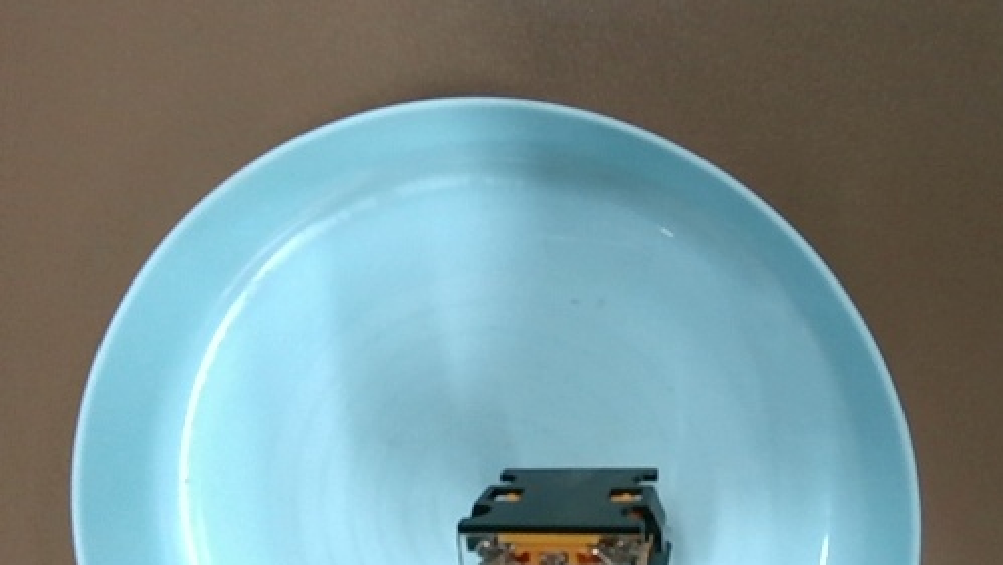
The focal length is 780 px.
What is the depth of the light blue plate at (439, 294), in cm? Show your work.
Actual size ~ 17.5 cm
Opposite edges: (82, 411), (896, 401)
Size in the image = sqrt((896 - 82)**2 + (411 - 401)**2) = 814 px
Distance from the camera = focal length * actual size / size in the image = 780 * 17.5 / 814 = 16.8 cm
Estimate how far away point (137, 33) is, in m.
0.18
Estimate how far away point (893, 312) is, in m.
0.18
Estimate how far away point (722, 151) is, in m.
0.18
